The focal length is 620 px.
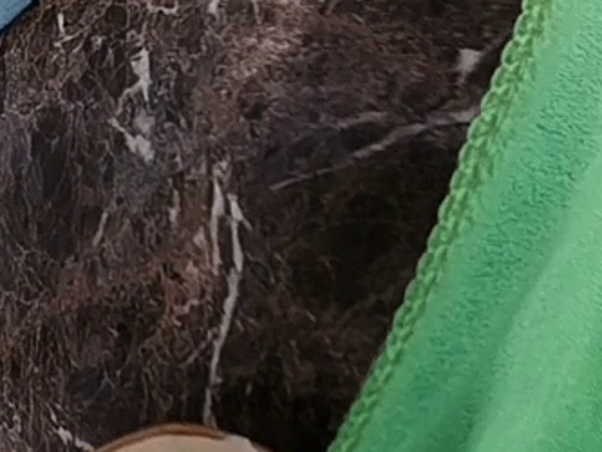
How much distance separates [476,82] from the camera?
0.18 m

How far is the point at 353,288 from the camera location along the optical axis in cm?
20.1

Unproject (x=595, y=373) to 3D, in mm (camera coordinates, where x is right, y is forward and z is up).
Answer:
(83, 157, -39)

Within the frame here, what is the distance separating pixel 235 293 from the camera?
22.3 centimetres

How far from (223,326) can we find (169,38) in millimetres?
111

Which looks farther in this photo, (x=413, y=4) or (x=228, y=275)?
(x=228, y=275)

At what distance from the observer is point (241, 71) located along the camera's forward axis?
0.21m

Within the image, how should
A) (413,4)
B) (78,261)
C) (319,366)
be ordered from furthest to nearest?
1. (78,261)
2. (319,366)
3. (413,4)

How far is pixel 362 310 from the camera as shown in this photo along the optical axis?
201 millimetres

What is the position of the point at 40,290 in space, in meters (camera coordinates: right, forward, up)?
(-0.123, 0.275, -0.029)

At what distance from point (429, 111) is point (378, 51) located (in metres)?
0.03

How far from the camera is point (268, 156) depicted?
211 millimetres

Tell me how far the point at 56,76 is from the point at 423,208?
171mm

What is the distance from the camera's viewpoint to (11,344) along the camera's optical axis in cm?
29.2

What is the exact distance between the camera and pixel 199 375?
0.771ft

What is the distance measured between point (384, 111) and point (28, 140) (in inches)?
6.73

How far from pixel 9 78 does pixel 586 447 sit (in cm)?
28.3

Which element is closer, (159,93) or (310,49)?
(310,49)

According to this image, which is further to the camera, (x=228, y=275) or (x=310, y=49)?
(x=228, y=275)

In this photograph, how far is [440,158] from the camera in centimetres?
18.3

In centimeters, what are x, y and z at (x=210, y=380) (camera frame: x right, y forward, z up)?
(-3.5, 23.3, -6.0)

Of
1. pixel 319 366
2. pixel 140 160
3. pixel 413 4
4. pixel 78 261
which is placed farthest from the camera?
pixel 78 261
